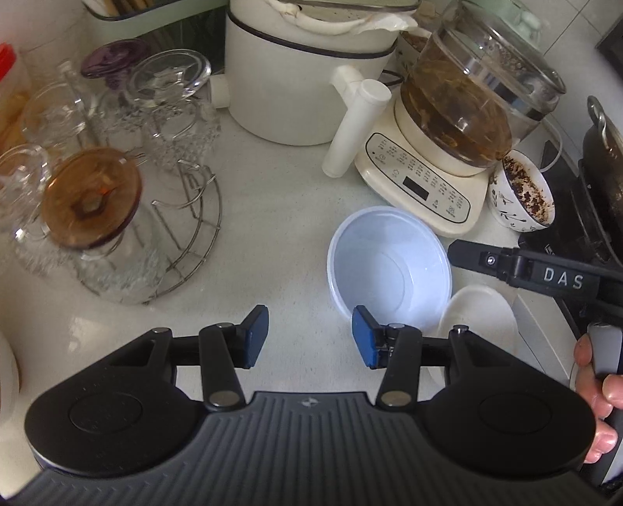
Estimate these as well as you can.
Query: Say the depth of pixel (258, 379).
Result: About 22.2 cm from the camera.
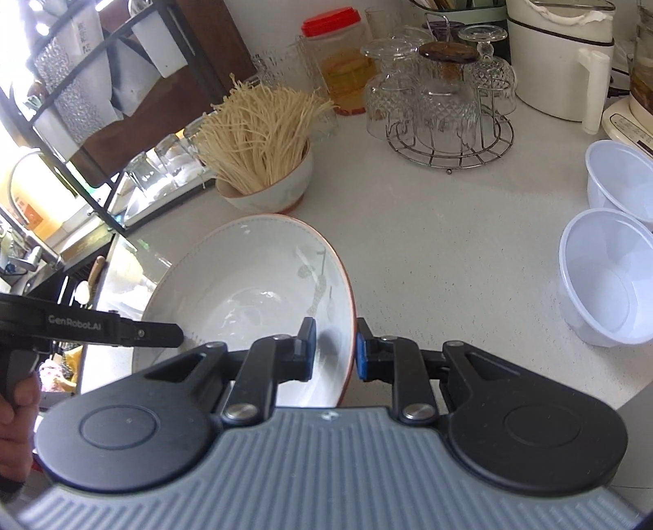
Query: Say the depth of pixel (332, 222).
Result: About 32.6 cm from the camera.
